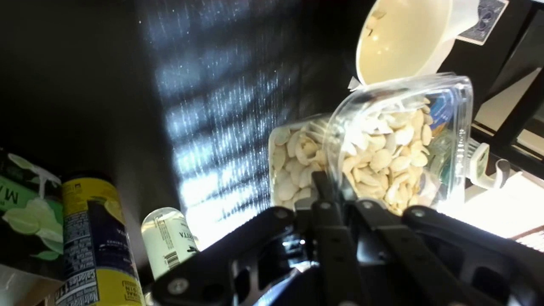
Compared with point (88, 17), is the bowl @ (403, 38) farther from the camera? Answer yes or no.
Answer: Yes.
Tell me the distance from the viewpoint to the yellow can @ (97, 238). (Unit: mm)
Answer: About 234 millimetres.
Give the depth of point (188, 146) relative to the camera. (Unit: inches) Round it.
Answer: About 13 inches.
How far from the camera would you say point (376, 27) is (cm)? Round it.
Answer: About 34 centimetres.
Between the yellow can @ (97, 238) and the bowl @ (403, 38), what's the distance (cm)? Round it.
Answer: About 36 centimetres.
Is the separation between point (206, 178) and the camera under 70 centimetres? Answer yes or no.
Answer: Yes.
